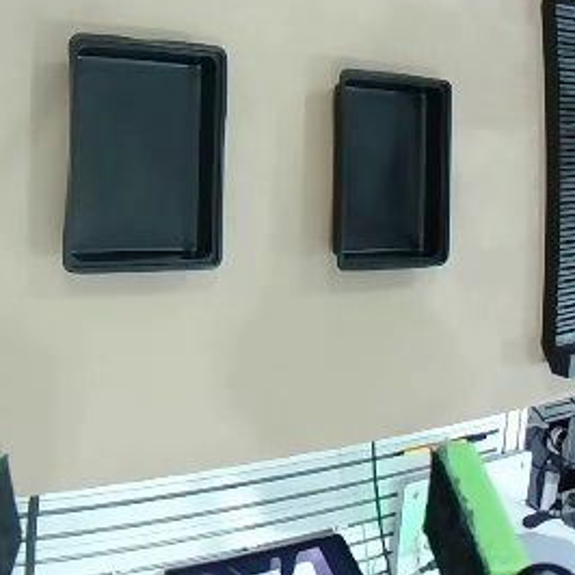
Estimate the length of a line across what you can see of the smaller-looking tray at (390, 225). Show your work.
True span ~ 19.1 cm
Edge pixels: (390, 270), (394, 75)
Span in pixels = sqrt((394 - 390)**2 + (270 - 75)**2) = 195 px
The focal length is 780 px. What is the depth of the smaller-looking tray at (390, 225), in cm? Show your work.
Depth = focal length * true span / span in pixels = 780 * 19.1 / 195 = 76.4 cm
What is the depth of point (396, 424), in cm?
80.5
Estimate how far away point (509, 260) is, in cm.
85.7
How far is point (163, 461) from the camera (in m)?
0.692
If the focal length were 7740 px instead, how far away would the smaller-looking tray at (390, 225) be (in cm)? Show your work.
Depth = focal length * true span / span in pixels = 7740 * 19.1 / 195 = 758.1 cm
